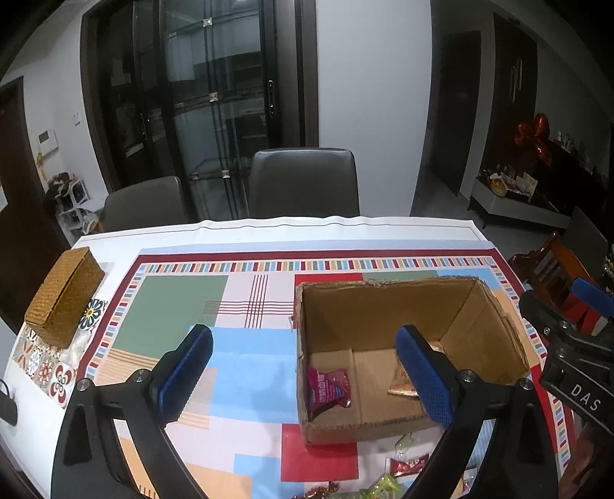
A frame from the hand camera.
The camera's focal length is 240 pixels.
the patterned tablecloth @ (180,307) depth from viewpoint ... 40.3 cm
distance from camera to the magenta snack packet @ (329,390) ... 24.8 cm
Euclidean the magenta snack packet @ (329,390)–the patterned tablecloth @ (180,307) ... 31.4 cm
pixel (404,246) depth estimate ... 52.1 cm
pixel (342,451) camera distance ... 22.5 cm
